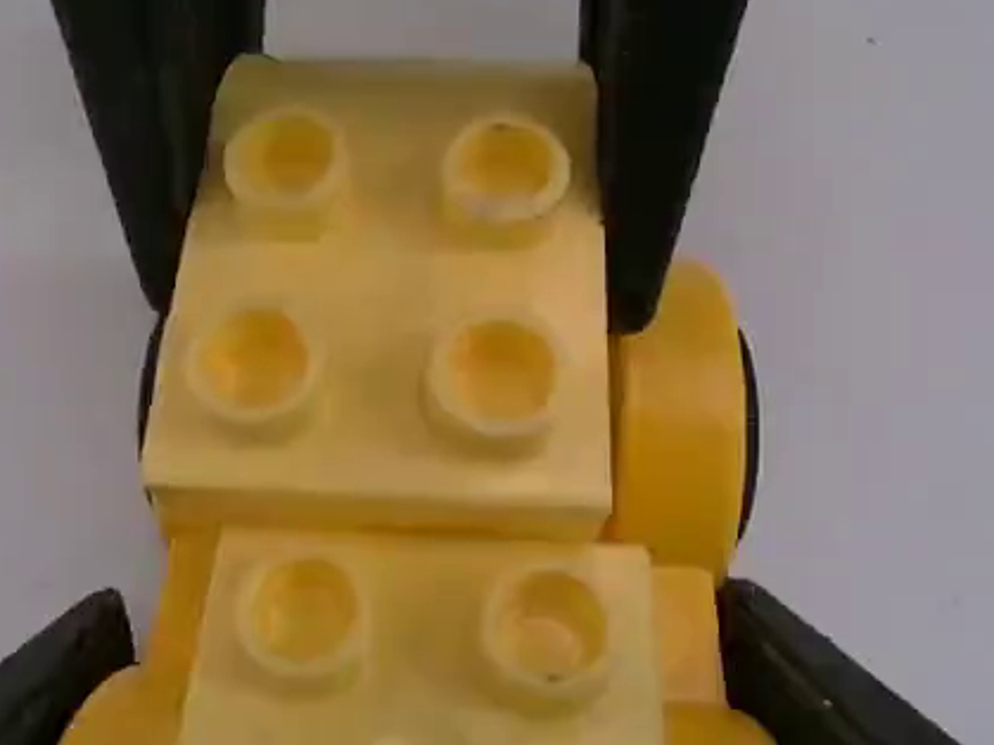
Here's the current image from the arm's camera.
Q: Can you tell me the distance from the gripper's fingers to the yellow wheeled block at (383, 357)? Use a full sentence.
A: From the fingertips, the distance to the yellow wheeled block at (383, 357) comes to 4.1 centimetres.
